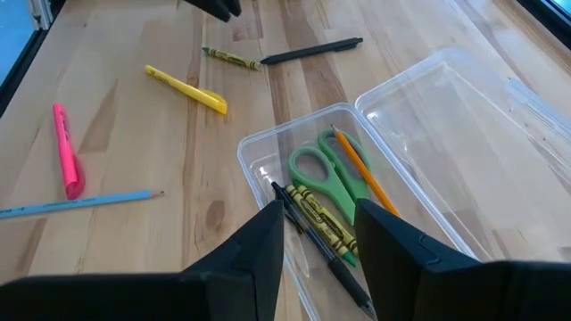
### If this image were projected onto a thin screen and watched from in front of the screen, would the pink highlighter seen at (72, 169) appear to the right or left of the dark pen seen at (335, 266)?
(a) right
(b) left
b

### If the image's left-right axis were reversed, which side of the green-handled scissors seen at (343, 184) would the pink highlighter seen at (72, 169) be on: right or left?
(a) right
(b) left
a

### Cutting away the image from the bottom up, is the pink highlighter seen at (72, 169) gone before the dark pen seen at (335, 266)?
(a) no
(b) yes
a

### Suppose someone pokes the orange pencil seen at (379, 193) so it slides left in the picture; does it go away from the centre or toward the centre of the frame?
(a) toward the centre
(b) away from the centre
a

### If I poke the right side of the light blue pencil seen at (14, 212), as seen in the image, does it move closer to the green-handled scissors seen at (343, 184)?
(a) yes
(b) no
b

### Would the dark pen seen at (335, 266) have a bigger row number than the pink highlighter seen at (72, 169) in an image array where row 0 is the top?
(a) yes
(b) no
a

